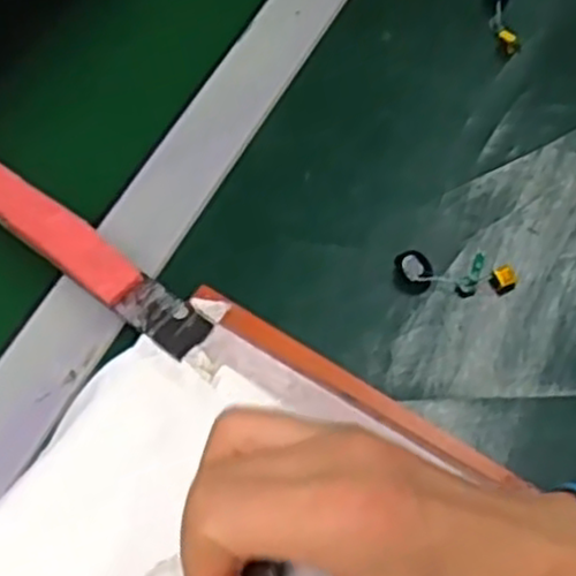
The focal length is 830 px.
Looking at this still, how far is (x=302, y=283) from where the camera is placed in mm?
398

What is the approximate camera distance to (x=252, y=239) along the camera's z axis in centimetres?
41.1

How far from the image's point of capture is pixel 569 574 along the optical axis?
0.840 ft

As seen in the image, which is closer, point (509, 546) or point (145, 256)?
point (509, 546)

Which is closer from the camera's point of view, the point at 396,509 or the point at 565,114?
the point at 396,509

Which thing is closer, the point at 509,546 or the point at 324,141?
the point at 509,546

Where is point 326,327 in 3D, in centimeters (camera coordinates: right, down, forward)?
(1.8, 1.9, 38.6)

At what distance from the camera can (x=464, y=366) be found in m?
0.369

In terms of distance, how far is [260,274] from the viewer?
1.316 feet

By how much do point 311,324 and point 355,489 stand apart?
151 mm

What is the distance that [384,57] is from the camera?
1.539 feet

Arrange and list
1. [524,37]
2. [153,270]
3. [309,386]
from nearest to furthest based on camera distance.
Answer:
[309,386] → [153,270] → [524,37]

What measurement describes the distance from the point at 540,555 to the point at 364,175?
8.86 inches

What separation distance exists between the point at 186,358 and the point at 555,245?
184 millimetres

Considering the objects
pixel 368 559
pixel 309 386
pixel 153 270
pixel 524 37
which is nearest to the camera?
pixel 368 559

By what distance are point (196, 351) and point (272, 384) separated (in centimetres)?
3.7

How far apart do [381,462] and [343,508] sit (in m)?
0.022

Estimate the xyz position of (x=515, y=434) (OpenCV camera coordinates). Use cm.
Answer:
(10.0, 6.5, 35.5)

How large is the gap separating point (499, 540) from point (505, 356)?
129 mm

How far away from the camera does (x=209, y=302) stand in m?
0.389

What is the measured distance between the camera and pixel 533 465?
348 millimetres

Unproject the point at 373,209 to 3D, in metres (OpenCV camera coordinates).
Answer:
(0.043, -0.039, 0.415)

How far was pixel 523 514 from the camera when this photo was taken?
10.48 inches
